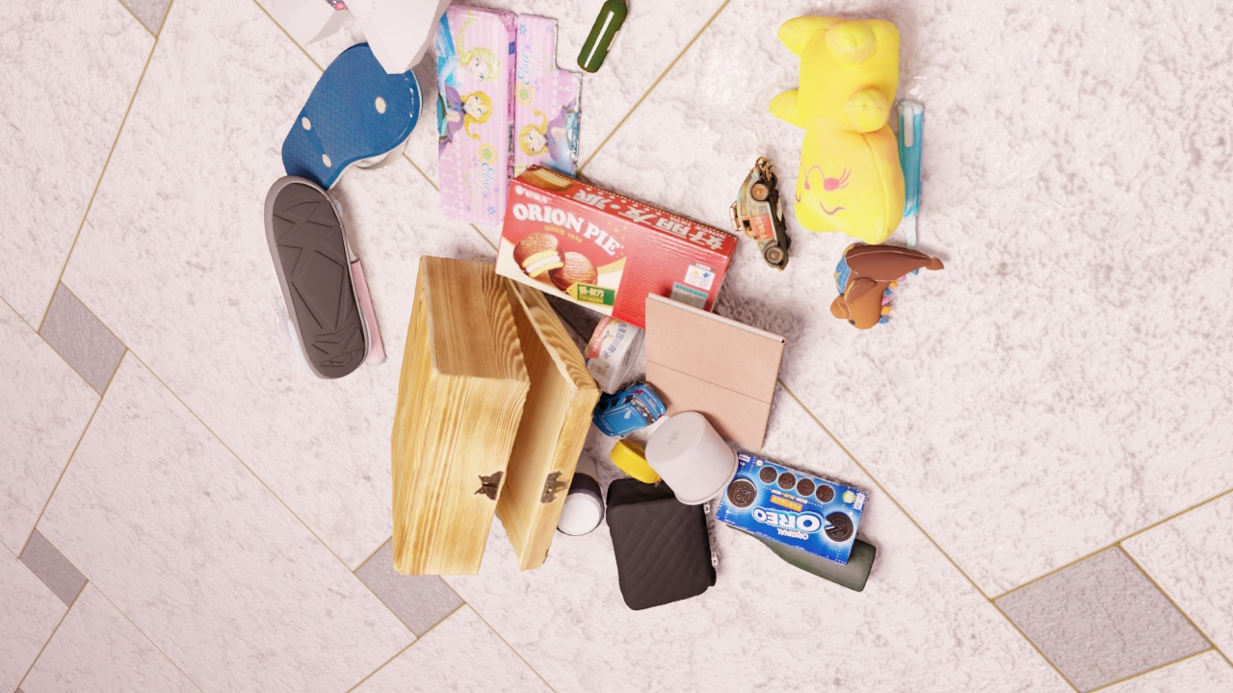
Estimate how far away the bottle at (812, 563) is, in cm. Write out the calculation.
Edge pixels: (752, 535), (868, 577)
Actual size parallel to the image plane: about 14.1 cm
Size in the image = sqrt((868 - 752)^2 + (577 - 535)^2) = 123 px
Focal length: about 880 px
Depth = focal length * actual size / size in the image = 880 * 14.1 / 123 = 100.9 cm
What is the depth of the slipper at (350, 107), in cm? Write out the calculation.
Edge pixels: (366, 44), (288, 175)
Actual size parallel to the image plane: about 17.2 cm
Size in the image = sqrt((366 - 288)^2 + (175 - 44)^2) = 152 px
Depth = focal length * actual size / size in the image = 880 * 17.2 / 152 = 99.6 cm
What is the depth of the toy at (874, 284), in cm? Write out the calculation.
Edge pixels: (836, 268), (943, 268)
Actual size parallel to the image plane: about 10.2 cm
Size in the image = 943 - 836 = 107 px
Depth = focal length * actual size / size in the image = 880 * 10.2 / 107 = 83.9 cm
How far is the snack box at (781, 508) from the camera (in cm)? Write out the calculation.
Edge pixels: (722, 494), (857, 540)
Actual size parallel to the image plane: about 15.8 cm
Size in the image = sqrt((857 - 722)^2 + (540 - 494)^2) = 143 px
Depth = focal length * actual size / size in the image = 880 * 15.8 / 143 = 97.2 cm
